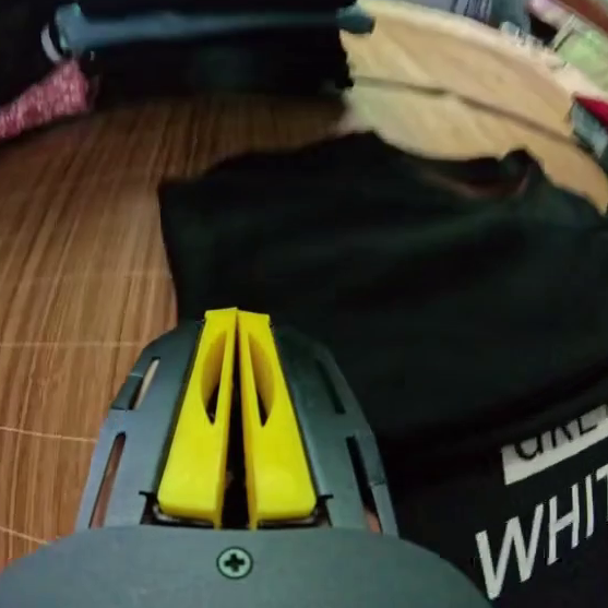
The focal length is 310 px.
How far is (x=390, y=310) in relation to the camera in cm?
22.0

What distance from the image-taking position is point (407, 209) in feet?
0.942

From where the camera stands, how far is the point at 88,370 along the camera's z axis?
188 millimetres

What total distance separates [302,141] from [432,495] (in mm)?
364

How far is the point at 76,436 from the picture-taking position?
0.537ft

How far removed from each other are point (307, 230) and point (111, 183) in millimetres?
227

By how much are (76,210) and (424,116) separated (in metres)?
0.484

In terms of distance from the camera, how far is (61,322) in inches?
7.92

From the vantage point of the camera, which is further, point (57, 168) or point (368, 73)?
point (368, 73)

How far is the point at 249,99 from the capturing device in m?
0.380

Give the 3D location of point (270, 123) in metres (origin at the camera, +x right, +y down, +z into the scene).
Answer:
(-0.033, -0.226, 0.351)

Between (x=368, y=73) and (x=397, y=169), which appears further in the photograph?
(x=368, y=73)

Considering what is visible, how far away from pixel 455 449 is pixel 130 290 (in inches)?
10.62

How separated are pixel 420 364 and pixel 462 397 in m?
0.036

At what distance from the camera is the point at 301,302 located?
0.691 ft

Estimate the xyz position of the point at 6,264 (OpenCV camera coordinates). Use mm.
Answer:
(-305, -49, 219)

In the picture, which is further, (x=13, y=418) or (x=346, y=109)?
(x=346, y=109)

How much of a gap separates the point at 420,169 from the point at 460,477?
30.4 centimetres

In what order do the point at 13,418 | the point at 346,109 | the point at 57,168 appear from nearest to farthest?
the point at 13,418 → the point at 57,168 → the point at 346,109

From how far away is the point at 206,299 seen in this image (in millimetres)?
198

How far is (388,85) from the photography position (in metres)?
0.449

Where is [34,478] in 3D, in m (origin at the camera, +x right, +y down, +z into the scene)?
(-0.189, 0.128, 0.141)

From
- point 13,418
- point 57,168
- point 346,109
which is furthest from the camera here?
point 346,109
